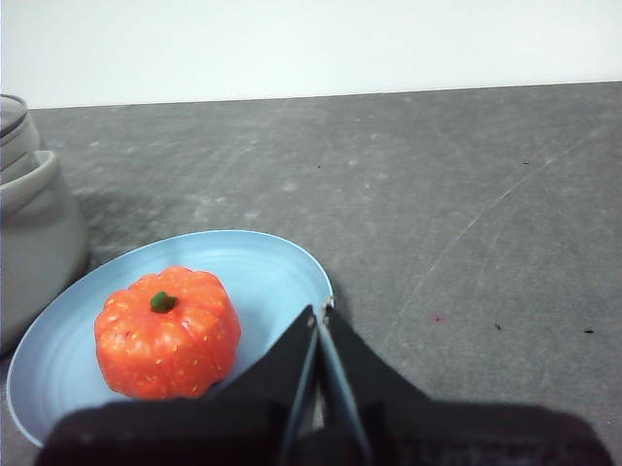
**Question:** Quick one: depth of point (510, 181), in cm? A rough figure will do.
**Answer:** 43

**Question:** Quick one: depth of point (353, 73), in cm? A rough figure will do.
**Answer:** 73

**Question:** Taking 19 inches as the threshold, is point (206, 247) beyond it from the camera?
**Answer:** no

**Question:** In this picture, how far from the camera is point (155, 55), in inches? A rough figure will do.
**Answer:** 31

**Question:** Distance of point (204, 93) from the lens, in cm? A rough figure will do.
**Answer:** 81

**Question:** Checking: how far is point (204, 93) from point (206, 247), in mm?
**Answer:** 532

